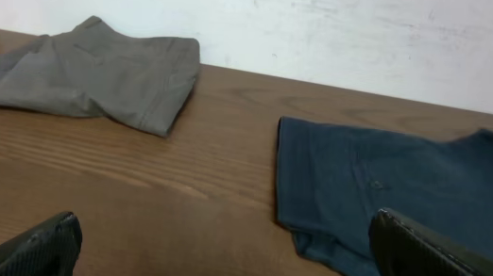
To be in line with the pale grey cloth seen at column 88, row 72, the fingertips should slide 20.9 centimeters to the left.
To grasp the navy garment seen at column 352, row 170, the jaws have to slide right.
The approach depth from the fingertips to the navy garment is about 23.1 centimeters.
